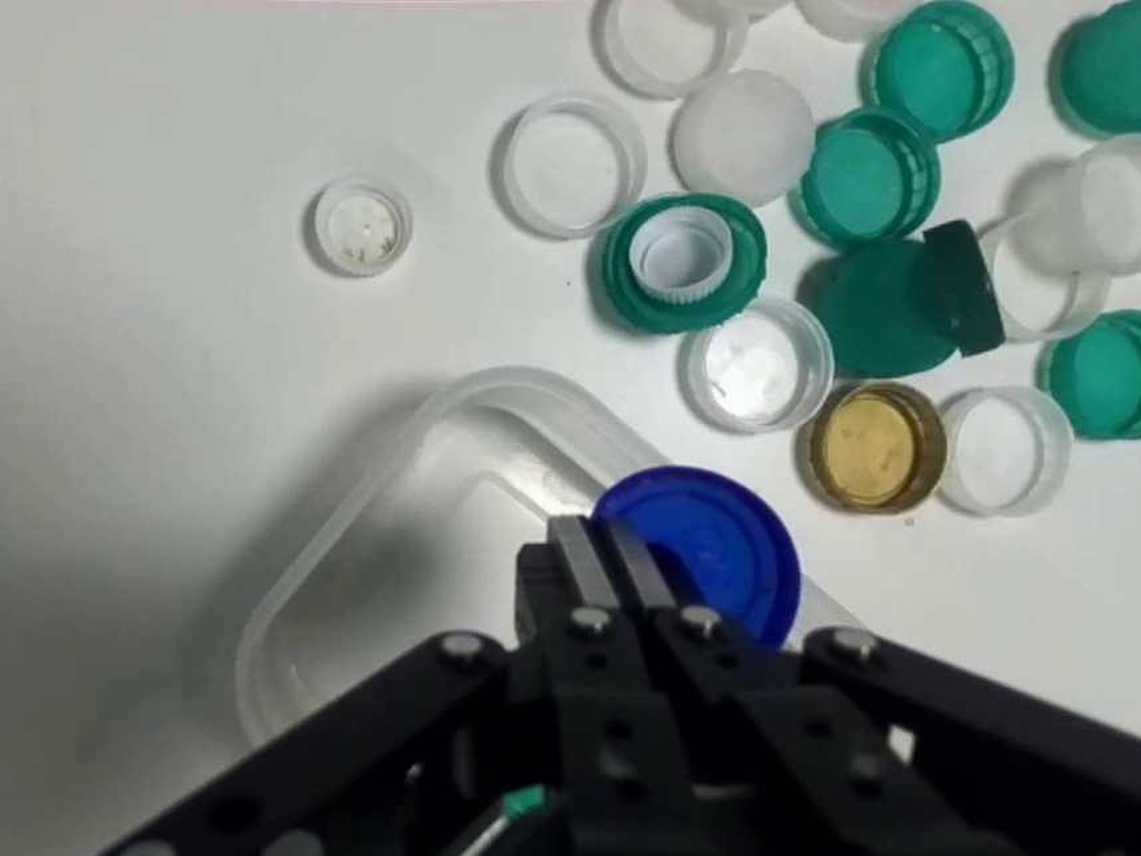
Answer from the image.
> Please work out how wide the gold cap located at column 875, row 449 is.
A) 9.5 cm
B) 14.3 cm
C) 6.2 cm
D) 4.1 cm
D) 4.1 cm
> Quick one: depth of the gold cap located at column 875, row 449?
A) 18.7 cm
B) 28.9 cm
C) 44.7 cm
B) 28.9 cm
> How far is the gold cap located at column 875, row 449 away from the round dark-blue cap located at column 713, row 543?
A) 147.7 cm
B) 14.3 cm
C) 67.9 cm
D) 31.2 cm
B) 14.3 cm
> Give the depth of the shallow translucent whitish container relative to the camera.
A) 19.3 cm
B) 27.4 cm
C) 38.8 cm
D) 55.1 cm
B) 27.4 cm
